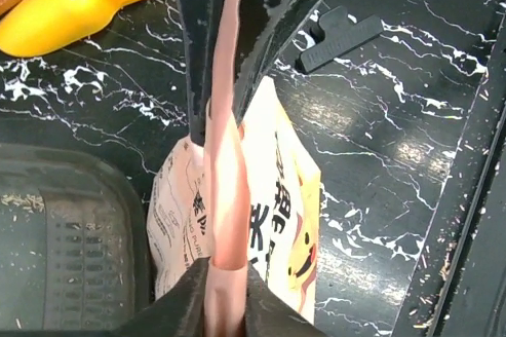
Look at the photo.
For someone facing the lens head-on, which arm, left or right, could reach the black clip without crossing their body? left
Would panning the wrist camera slightly left bring the black clip nearer the image centre? no
If the litter box at (23,237) were pushed to the left in the image, would it end up nearer the photo's centre? no
